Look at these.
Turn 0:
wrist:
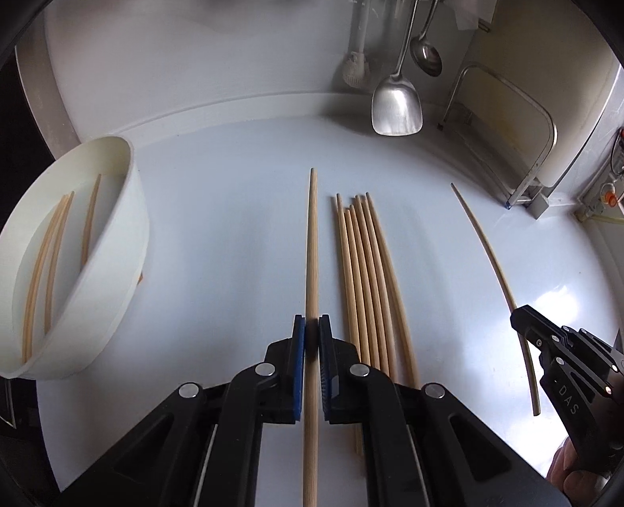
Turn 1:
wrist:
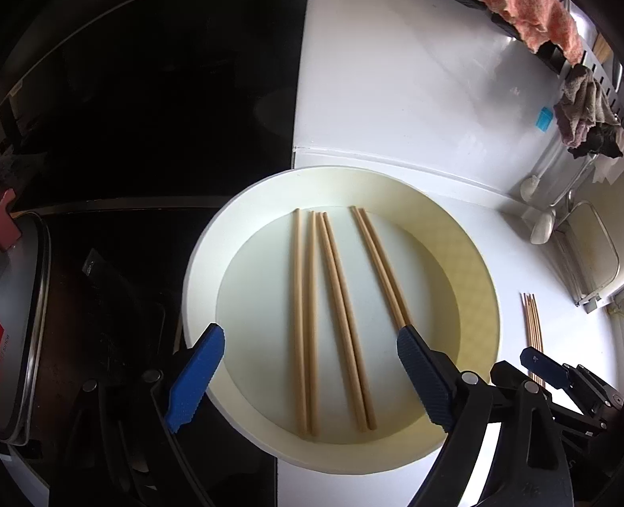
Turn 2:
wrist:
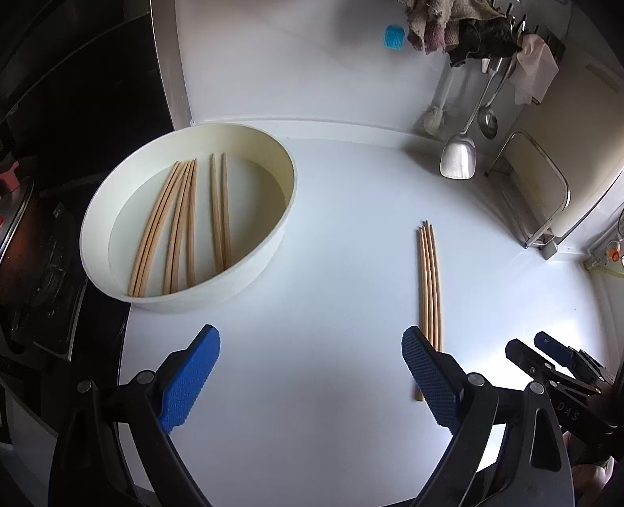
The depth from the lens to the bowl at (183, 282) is 240 millimeters.
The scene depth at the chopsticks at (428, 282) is 291 millimeters.
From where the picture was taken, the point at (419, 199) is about 381 millimeters away.
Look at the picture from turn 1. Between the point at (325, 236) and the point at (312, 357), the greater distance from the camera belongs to the point at (325, 236).
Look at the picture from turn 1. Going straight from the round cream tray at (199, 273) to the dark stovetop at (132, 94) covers 220 millimeters.
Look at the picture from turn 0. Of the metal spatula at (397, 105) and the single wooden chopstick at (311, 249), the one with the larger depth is the metal spatula.
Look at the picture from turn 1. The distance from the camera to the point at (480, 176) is 364 millimeters.
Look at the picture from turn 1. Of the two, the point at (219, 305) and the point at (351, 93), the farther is the point at (351, 93).
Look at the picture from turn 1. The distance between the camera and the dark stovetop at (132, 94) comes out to 170 millimeters.
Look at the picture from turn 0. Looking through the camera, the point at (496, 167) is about 303 millimeters away.
